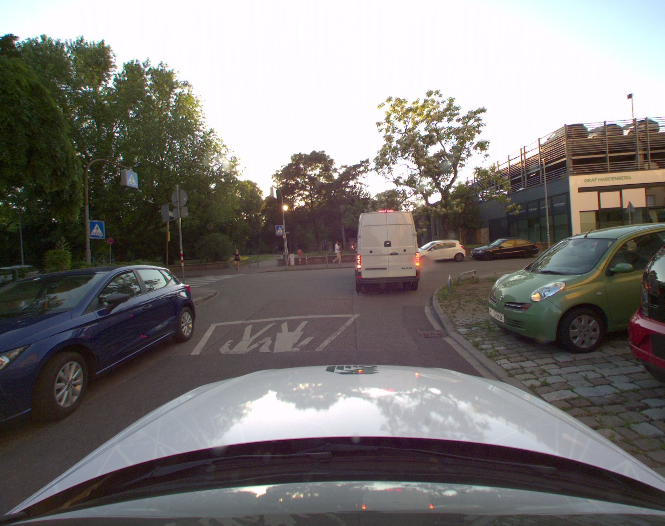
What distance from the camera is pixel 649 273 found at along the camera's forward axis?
277cm

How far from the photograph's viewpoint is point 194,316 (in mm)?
6102

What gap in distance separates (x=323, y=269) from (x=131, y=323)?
1850cm

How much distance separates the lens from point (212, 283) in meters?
17.5

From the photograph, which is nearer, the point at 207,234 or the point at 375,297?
the point at 375,297

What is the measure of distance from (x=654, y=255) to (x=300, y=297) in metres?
7.87

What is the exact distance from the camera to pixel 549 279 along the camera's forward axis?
4.32 m

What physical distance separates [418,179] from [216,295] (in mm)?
16873

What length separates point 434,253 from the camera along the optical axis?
21398 millimetres

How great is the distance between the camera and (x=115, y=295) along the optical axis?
398 cm

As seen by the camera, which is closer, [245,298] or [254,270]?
[245,298]

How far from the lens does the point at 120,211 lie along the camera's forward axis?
27782 millimetres

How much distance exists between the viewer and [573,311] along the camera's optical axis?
156 inches

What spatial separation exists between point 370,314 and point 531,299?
357cm

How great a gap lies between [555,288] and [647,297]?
52.8 inches

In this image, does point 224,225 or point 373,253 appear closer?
point 373,253

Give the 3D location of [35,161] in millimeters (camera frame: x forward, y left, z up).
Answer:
(6784, 6216, 2105)

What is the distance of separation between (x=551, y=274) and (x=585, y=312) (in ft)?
2.13

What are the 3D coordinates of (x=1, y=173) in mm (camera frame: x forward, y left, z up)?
(6464, 6553, 1767)

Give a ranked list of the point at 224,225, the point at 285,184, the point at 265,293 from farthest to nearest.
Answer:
the point at 285,184
the point at 224,225
the point at 265,293

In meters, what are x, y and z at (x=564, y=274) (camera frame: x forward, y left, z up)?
(4.28, -3.28, -0.16)

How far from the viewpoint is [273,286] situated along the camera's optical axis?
13.2 meters

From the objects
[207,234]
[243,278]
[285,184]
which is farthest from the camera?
[285,184]
